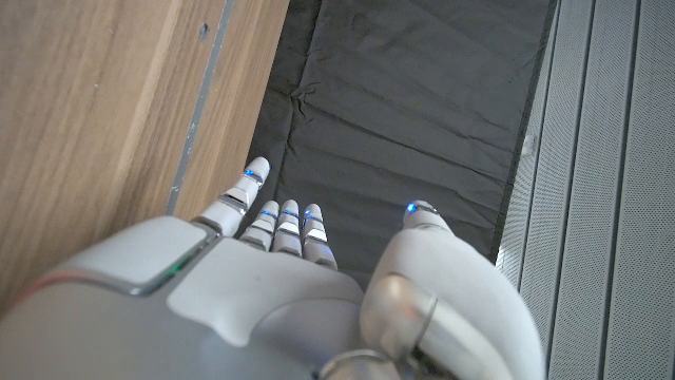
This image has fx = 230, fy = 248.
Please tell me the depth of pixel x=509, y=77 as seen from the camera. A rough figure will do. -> It's 32 inches away.
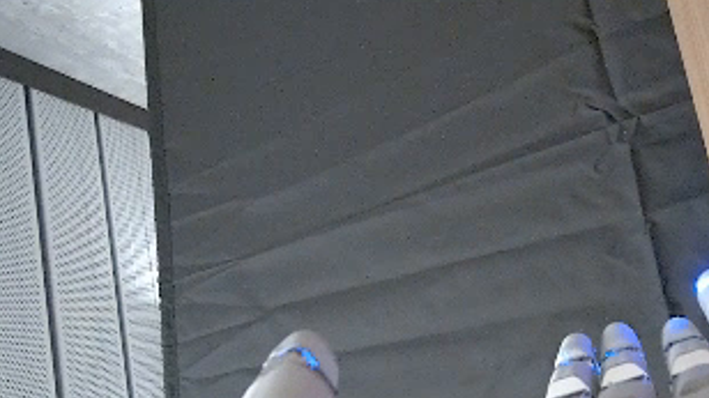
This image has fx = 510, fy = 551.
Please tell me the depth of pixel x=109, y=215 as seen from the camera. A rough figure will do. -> It's 72 inches away.
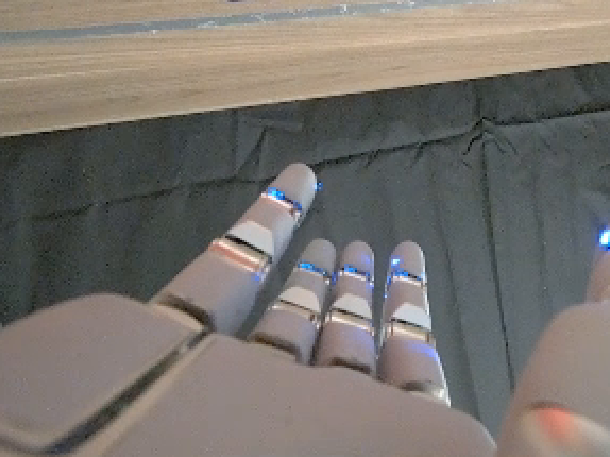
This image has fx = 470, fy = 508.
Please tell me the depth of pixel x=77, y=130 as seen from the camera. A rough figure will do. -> It's 30 inches away.
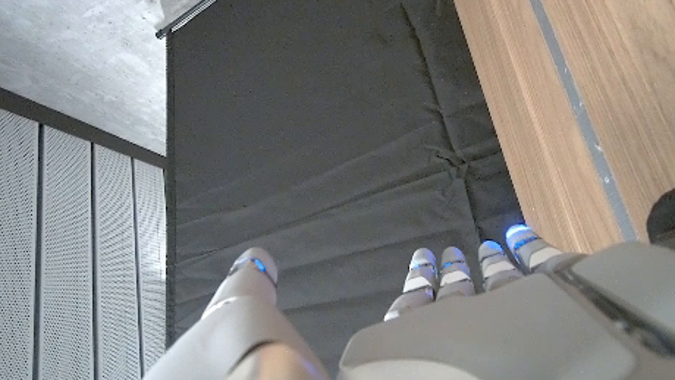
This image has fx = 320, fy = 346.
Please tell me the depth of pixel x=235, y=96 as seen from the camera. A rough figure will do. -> It's 38 inches away.
